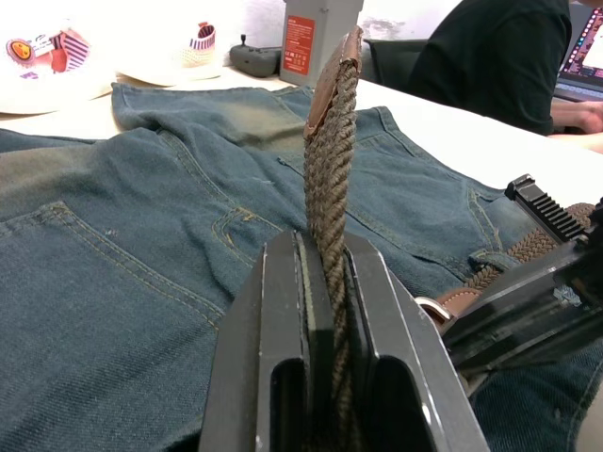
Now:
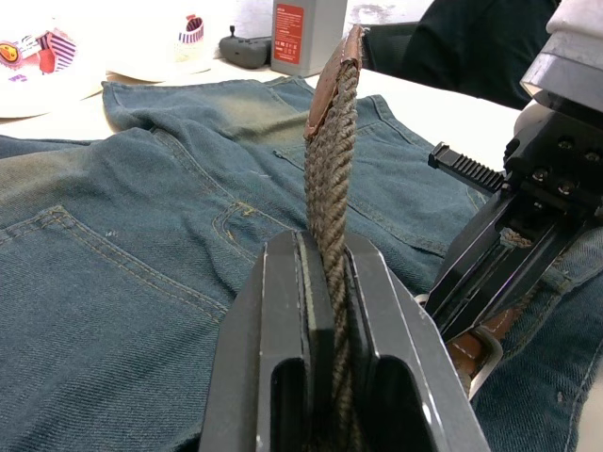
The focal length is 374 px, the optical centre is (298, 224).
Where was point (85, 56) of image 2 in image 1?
[97, 58]
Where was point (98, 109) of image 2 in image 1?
[106, 110]
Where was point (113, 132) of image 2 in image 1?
[119, 131]
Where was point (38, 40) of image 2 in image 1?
[51, 39]
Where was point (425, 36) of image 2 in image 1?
[433, 53]
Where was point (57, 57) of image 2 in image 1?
[69, 57]
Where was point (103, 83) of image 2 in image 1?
[112, 84]
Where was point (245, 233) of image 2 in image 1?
[244, 237]
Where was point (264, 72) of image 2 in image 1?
[272, 81]
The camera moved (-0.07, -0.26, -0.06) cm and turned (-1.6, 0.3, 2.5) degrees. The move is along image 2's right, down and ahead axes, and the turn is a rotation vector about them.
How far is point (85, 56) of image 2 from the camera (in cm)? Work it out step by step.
Same point in image 1: (97, 58)
Lens distortion: small
Without the rotation = (97, 58) rotated by (1.6, -0.3, -2.5) degrees = (85, 54)
Parallax in y = 54 - 56 = -2 px, too small to triangulate
Estimated depth: about 45.4 cm
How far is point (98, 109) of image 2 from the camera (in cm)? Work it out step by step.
Same point in image 1: (106, 110)
Lens distortion: small
Without the rotation = (106, 110) rotated by (1.6, -0.3, -2.5) degrees = (97, 107)
Parallax in y = 107 - 109 = -2 px, too small to triangulate
Estimated depth: about 41.9 cm
